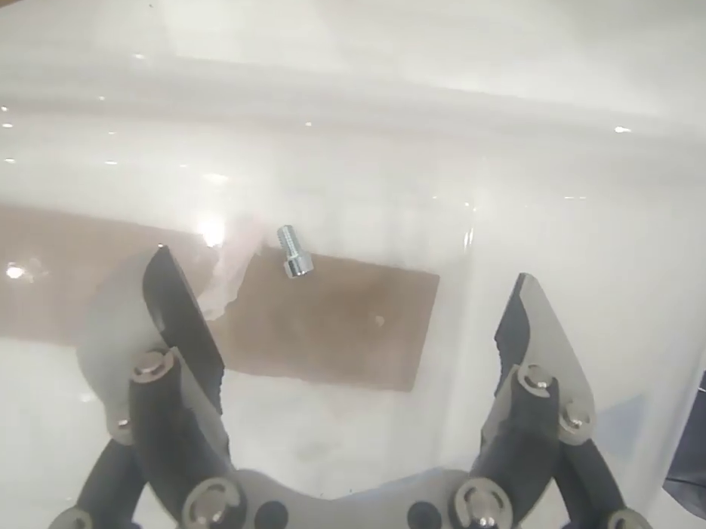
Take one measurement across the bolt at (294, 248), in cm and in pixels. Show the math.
Real size ≈ 2.2 cm
Opposite edges: (288, 225), (301, 274)
Size in pixels = √((301 - 288)² + (274 - 225)²) = 51 px
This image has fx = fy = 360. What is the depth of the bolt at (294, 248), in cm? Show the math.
Distance = focal length · real size / size in pixels = 360 · 2.2 / 51 = 15.5 cm
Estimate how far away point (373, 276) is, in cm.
16.7
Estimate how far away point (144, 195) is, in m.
0.15
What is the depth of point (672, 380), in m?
0.20
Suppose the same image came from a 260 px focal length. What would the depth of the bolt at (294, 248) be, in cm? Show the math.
Distance = focal length · real size / size in pixels = 260 · 2.2 / 51 = 11.2 cm
